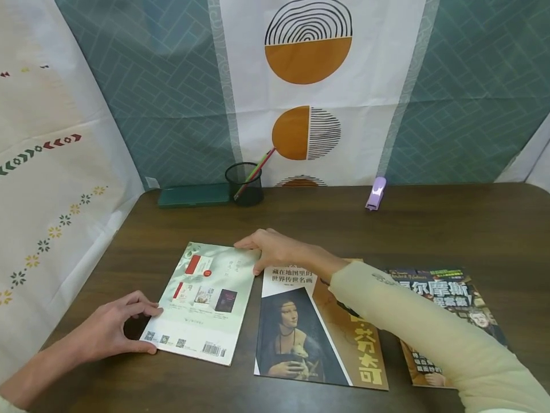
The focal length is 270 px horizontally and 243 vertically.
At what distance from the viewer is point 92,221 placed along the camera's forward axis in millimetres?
619

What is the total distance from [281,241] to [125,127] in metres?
0.463

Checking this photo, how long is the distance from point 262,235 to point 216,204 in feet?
0.801

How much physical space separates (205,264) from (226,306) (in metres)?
0.112

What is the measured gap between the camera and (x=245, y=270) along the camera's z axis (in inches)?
21.43

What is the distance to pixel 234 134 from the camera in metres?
0.617

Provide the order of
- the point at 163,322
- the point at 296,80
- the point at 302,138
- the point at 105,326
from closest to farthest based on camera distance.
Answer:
the point at 105,326, the point at 163,322, the point at 296,80, the point at 302,138

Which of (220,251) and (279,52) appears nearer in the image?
(279,52)

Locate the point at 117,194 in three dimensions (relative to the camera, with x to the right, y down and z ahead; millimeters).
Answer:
(-416, -36, 675)

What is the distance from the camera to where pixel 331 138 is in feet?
2.060

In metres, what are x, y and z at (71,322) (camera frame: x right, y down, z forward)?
(-0.385, 0.244, 0.474)

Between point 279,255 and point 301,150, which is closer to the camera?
point 279,255

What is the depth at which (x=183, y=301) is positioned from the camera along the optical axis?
49.9cm

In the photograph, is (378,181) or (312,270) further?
(378,181)

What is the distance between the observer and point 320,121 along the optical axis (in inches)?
23.44

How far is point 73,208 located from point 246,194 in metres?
0.405

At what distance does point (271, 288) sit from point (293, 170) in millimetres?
336

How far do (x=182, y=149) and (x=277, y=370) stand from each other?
0.546 m

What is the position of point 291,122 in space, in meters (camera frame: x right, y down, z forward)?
(0.036, -0.204, 0.601)

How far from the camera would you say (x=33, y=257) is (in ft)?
1.503

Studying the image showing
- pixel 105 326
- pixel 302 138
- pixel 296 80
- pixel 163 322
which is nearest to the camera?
pixel 105 326

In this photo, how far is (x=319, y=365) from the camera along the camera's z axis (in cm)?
41.6

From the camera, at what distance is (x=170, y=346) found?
1.446ft
